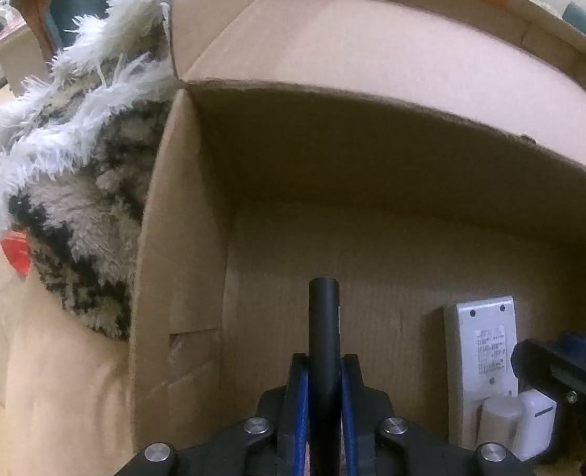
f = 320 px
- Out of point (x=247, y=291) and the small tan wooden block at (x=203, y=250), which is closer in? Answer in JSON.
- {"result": null}
- Distance of point (x=97, y=357) relative to point (x=445, y=260)? Give it in cm. Answer in JSON.
- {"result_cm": 24.2}
- From where the camera sits, does the open cardboard box at (x=433, y=173) lie nearer than point (x=234, y=353)? Answer in JSON.
- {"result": true}
- Give the pixel coordinates of a black cylindrical stick. Answer in JSON.
- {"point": [324, 341]}
